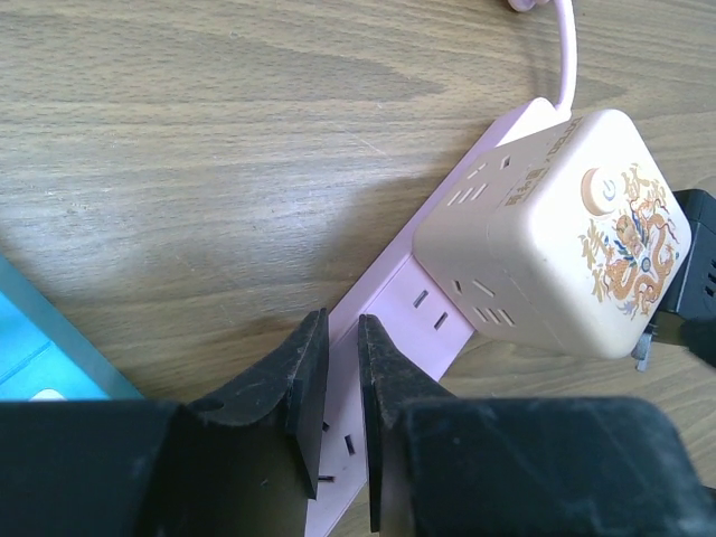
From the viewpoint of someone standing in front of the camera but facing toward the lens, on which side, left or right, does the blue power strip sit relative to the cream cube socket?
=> right
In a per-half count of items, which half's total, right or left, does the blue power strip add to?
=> left
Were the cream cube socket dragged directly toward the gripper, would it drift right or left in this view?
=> left
